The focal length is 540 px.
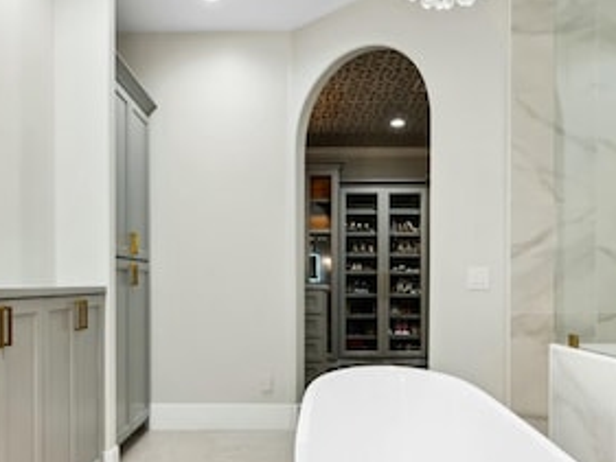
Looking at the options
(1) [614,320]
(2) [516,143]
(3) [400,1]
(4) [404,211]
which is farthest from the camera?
(4) [404,211]

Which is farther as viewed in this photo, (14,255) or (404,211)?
(404,211)

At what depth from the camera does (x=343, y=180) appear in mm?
6201

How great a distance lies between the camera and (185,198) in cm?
356

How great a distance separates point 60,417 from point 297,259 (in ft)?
6.19

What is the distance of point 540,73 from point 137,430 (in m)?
2.87

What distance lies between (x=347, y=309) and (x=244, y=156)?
2931 mm

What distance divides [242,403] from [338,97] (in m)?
2.84

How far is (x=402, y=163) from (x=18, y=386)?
517cm

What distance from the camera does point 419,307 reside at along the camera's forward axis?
6032 mm

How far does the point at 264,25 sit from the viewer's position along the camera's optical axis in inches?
142

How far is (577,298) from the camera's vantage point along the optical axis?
83.8 inches

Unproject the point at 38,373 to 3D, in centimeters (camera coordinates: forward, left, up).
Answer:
(179, 94, -50)

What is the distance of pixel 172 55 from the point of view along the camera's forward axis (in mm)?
3658

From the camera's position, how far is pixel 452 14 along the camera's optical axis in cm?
294

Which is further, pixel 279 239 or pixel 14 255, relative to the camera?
pixel 279 239

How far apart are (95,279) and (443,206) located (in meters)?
1.77

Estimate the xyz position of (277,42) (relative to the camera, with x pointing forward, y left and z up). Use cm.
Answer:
(368, 21, 121)

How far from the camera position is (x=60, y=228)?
2567mm

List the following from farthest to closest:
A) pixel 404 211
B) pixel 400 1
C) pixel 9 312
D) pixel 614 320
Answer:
pixel 404 211 > pixel 400 1 > pixel 614 320 > pixel 9 312

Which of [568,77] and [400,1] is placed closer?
[568,77]

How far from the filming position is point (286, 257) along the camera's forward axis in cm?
354

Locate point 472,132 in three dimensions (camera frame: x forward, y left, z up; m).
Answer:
(2.79, -0.81, 0.47)
